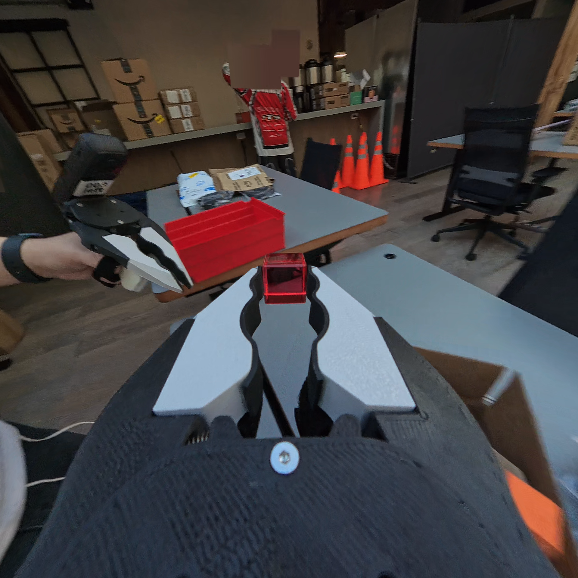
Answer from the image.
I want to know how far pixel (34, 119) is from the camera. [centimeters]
That's 374.1 cm.
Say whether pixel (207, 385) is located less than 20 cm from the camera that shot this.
Yep.
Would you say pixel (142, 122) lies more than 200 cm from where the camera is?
Yep.
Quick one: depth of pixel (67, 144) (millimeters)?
About 2815 mm from the camera.
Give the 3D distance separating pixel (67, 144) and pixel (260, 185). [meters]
About 3.156 m apart.
